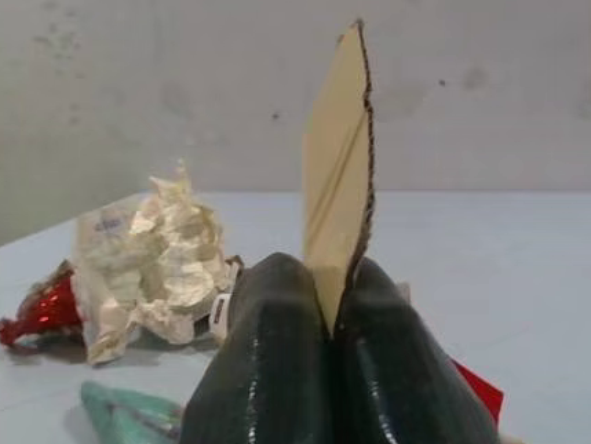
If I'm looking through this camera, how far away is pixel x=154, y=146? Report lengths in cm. Estimated at 91.0 cm.
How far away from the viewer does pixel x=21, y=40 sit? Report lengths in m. 0.921 m, roughly.
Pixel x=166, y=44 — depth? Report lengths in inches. I'd say 34.4 in.
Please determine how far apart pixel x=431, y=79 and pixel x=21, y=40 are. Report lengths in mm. About 670 mm, straight-line.
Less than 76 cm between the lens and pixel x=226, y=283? Yes.
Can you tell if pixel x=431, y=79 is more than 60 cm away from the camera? Yes.
